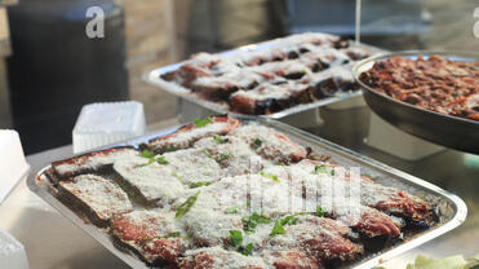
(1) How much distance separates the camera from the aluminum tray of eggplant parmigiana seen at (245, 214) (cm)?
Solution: It's about 97.5 cm away.
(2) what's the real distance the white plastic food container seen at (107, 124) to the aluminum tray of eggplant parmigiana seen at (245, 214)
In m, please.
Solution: Somewhere around 0.308 m.
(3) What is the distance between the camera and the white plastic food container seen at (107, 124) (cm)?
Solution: It's roughly 119.8 cm from the lens.
